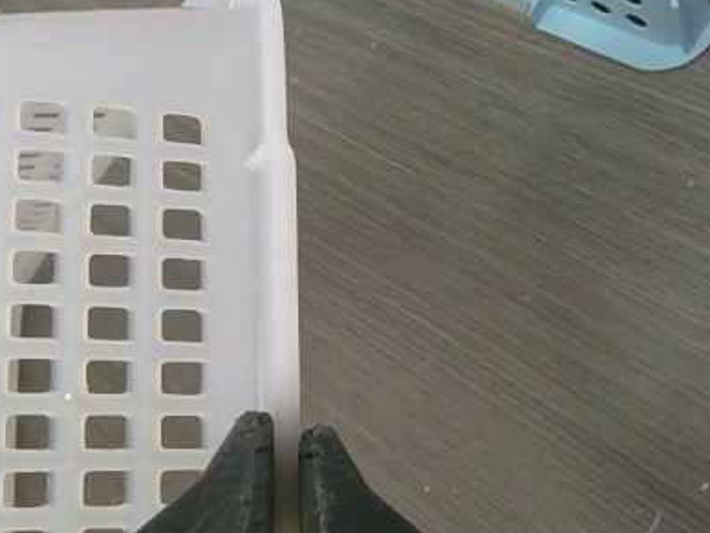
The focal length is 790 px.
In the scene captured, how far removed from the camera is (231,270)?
0.16 m

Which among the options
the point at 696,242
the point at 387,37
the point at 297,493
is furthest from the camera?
the point at 387,37

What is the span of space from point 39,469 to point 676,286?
0.23 m

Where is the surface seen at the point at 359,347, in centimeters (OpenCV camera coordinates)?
(0.2, 3.6, 34.5)

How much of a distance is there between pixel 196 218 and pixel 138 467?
0.169ft

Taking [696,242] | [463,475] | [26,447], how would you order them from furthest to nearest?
[463,475]
[696,242]
[26,447]

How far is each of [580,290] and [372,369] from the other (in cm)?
9.2

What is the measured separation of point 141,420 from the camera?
0.496ft

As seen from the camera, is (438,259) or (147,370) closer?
(147,370)

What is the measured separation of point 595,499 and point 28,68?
0.780 ft

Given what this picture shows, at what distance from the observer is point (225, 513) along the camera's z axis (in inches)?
3.68

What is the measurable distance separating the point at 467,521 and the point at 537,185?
0.445 feet

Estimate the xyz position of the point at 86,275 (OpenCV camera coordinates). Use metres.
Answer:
(-0.053, 0.002, 0.155)

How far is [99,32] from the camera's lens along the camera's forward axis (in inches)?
6.50

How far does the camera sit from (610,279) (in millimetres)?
304

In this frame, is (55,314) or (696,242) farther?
(696,242)

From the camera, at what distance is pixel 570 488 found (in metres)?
0.29

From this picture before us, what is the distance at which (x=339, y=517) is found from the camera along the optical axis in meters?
0.09

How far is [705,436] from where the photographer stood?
0.28m

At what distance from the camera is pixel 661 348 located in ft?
0.95

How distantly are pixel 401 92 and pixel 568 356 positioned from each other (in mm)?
137

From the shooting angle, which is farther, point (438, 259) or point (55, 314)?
point (438, 259)

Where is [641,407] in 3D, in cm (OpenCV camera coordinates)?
(10.3, 5.2, 29.0)
